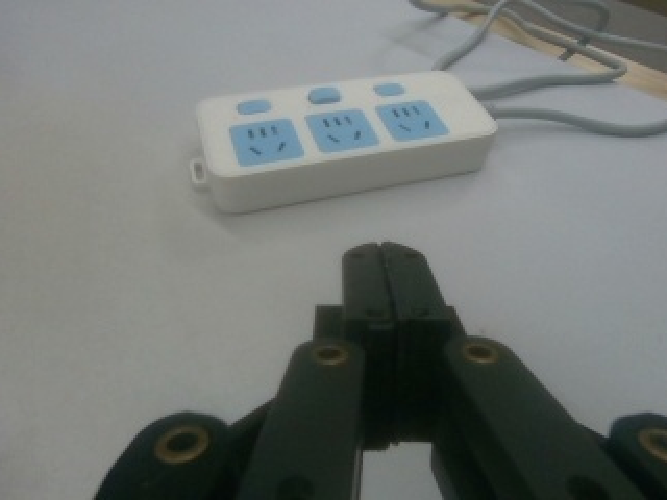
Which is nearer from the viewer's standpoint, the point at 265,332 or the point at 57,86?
the point at 265,332

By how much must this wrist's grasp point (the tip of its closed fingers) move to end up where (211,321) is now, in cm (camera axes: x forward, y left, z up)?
(9.2, 6.5, -2.6)

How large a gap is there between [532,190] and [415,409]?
8.97 inches

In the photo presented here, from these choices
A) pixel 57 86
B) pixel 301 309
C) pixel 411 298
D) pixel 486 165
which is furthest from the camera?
pixel 57 86

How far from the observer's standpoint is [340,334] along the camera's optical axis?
0.277 ft

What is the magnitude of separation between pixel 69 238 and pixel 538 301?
0.237 m

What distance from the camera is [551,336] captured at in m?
0.210

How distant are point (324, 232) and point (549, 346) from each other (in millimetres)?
122

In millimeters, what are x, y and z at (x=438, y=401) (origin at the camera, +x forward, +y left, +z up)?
(75, -18, -25)

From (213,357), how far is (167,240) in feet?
0.233

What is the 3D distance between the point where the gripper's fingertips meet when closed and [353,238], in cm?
12.9

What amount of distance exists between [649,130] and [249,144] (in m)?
0.278

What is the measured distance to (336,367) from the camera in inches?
2.71

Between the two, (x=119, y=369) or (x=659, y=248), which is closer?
(x=119, y=369)

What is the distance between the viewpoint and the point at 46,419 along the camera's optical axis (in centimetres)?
17.4

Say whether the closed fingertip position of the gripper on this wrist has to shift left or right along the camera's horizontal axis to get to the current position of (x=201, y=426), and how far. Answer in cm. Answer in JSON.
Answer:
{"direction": "left", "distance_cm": 2.8}

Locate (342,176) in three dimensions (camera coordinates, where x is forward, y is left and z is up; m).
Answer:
(0.244, -0.005, 0.040)

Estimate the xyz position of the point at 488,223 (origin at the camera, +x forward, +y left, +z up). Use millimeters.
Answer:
(253, -87, 15)

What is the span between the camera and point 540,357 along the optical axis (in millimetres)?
203

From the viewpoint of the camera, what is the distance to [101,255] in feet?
0.734

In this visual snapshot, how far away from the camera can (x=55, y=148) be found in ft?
0.885

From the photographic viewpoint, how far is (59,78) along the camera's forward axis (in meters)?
0.315

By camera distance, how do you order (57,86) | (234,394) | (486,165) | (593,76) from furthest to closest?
(593,76) > (57,86) > (486,165) > (234,394)

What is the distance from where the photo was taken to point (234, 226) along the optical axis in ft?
0.788

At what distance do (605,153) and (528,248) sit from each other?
4.56 inches

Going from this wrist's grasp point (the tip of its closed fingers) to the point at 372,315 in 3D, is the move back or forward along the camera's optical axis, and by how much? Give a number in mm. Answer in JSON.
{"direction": "back", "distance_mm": 29}

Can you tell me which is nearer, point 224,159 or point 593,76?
point 224,159
